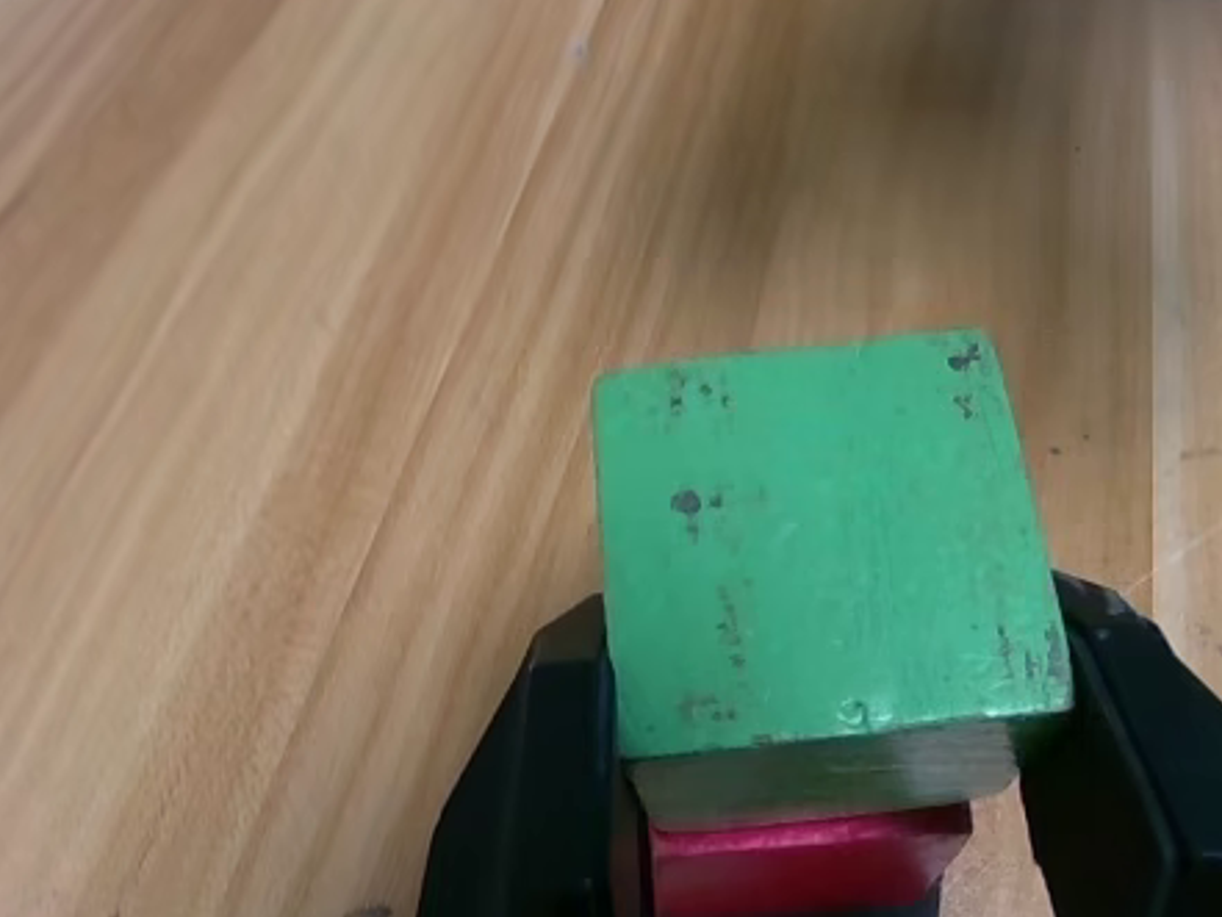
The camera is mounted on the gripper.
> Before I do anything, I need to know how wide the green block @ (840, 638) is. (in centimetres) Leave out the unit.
4.2
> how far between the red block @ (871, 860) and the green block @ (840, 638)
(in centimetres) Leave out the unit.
4.5
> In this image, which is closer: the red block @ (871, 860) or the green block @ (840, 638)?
green block
